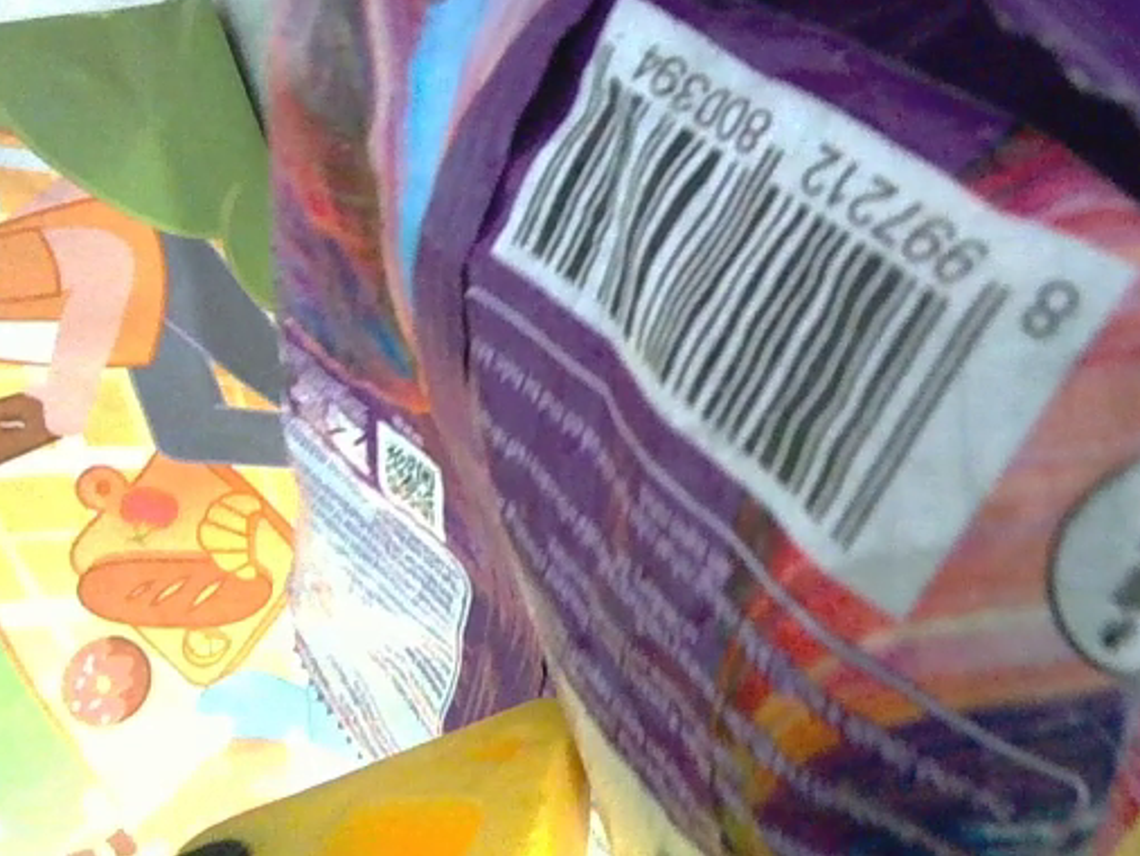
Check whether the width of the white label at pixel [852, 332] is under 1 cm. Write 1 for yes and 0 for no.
0
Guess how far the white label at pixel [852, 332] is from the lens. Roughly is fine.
5 cm
